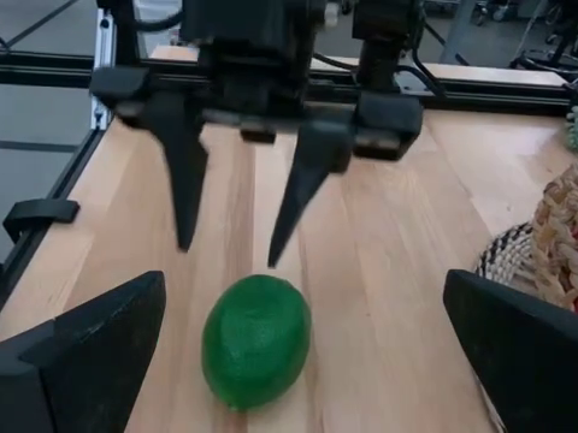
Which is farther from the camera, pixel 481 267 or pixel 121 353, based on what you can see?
pixel 481 267

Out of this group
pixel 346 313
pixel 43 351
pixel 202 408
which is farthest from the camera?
pixel 346 313

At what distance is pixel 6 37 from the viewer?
2541 millimetres

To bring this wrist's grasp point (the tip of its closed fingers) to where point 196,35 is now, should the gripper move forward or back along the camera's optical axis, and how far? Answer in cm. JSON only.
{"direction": "forward", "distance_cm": 6.6}

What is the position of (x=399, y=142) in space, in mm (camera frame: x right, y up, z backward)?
(60, 40, -216)

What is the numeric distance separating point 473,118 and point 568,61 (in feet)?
10.216

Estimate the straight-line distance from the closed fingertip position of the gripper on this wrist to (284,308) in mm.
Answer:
136

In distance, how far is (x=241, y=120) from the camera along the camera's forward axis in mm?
225

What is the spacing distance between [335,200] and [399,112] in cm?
20.9

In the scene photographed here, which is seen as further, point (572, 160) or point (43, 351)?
point (572, 160)

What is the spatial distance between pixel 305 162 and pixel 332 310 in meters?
0.142

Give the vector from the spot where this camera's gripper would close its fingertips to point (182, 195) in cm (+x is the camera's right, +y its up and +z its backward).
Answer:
(-6.4, 3.1, -10.6)

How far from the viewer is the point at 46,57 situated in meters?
0.543

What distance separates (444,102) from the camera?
581mm

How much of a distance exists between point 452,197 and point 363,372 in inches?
9.44

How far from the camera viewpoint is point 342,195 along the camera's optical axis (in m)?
0.411

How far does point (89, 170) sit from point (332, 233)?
26.2 centimetres

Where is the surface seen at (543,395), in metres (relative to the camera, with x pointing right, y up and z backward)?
(0.048, -0.034, -0.076)

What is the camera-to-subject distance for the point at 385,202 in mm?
411

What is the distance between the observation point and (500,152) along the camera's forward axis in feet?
1.678

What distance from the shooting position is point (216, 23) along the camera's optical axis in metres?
0.170

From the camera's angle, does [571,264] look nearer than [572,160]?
Yes

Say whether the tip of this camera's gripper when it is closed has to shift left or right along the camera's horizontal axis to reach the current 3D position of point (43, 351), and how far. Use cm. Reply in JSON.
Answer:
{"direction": "left", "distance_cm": 4.3}

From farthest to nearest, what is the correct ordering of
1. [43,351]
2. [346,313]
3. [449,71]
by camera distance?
[449,71]
[346,313]
[43,351]

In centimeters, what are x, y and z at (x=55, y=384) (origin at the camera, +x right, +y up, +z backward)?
(-3.7, -2.7, -5.9)

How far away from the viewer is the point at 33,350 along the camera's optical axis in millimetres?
59

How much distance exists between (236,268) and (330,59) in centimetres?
45.5
